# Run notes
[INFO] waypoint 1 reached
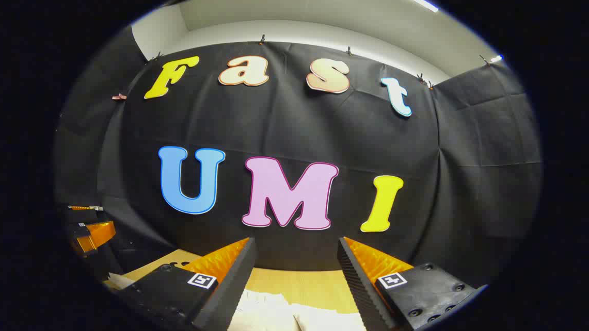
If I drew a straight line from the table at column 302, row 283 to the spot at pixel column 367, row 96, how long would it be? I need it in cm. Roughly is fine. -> 107
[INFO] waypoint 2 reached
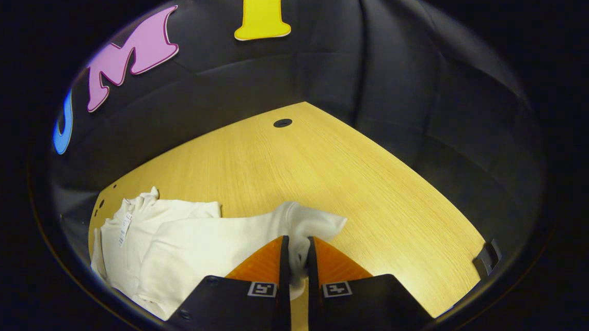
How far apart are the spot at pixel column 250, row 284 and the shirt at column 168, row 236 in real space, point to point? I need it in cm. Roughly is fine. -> 23
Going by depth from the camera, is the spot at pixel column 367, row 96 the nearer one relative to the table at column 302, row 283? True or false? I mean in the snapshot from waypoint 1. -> False.
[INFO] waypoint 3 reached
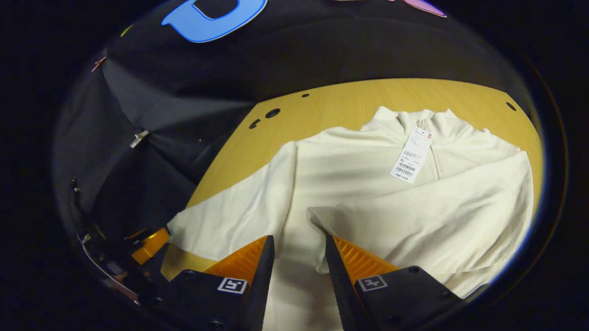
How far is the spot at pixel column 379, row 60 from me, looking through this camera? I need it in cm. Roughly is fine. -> 35
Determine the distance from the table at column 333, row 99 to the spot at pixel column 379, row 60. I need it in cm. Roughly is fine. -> 22
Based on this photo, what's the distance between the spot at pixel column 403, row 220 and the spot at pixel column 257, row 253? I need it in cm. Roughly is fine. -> 17
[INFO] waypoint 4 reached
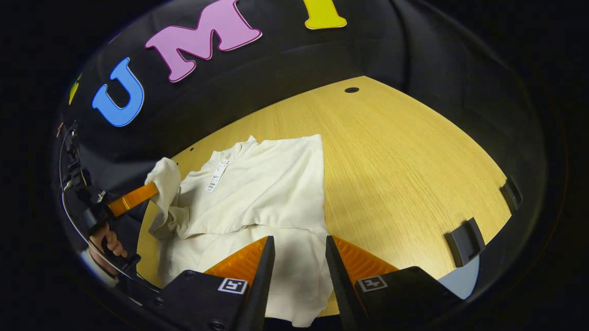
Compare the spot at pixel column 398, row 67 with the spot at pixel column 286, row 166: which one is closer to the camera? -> spot at pixel column 286, row 166
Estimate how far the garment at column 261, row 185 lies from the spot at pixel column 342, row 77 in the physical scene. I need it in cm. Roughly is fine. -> 63
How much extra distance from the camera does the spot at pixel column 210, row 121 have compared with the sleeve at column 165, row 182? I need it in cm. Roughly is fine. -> 36
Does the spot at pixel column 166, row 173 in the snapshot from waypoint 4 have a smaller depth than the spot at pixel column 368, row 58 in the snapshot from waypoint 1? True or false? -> True.
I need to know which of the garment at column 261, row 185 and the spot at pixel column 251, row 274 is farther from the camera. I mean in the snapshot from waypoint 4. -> garment at column 261, row 185
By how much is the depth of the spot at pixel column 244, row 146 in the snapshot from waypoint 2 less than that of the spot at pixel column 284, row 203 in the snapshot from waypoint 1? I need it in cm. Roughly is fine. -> 25
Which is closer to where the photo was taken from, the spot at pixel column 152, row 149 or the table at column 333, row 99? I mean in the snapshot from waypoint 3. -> table at column 333, row 99
